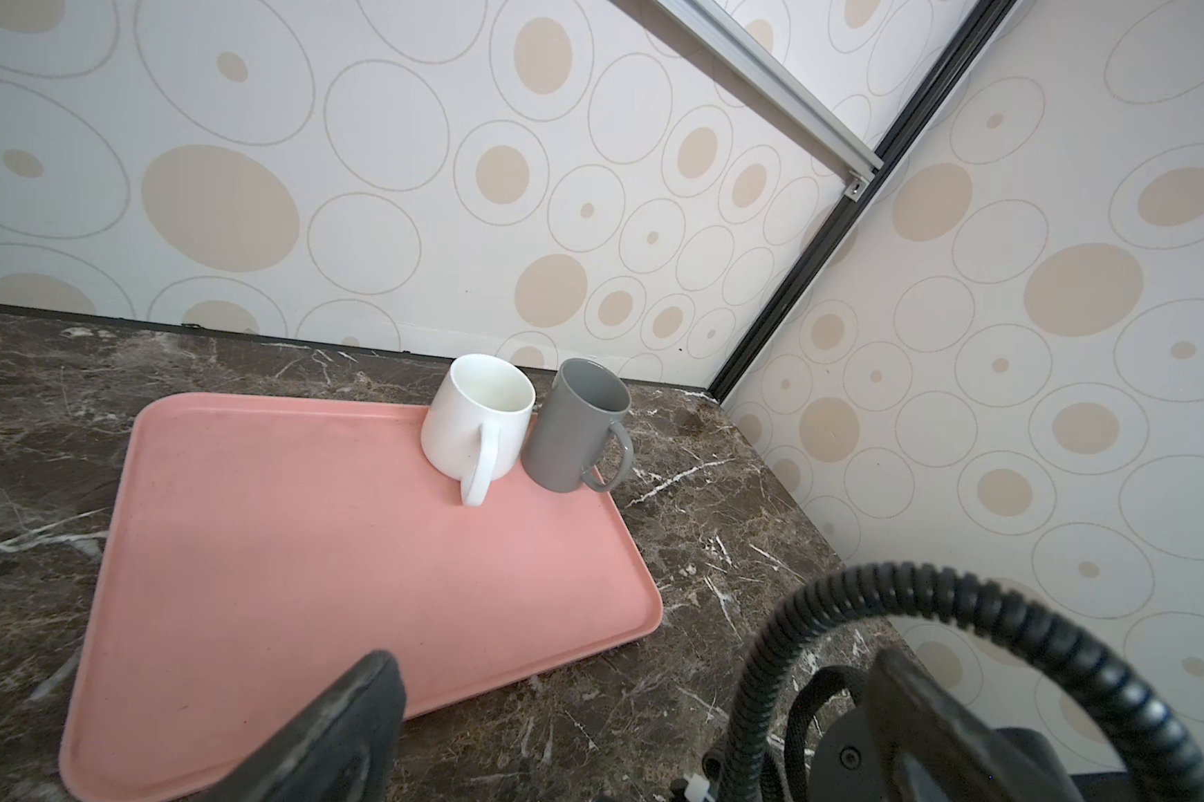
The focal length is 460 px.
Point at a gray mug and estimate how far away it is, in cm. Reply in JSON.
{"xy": [583, 422], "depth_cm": 44.5}
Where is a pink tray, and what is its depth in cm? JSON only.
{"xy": [297, 548], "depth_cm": 33.2}
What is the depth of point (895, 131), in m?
0.70
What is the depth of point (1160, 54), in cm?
52.5
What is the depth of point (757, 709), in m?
0.11
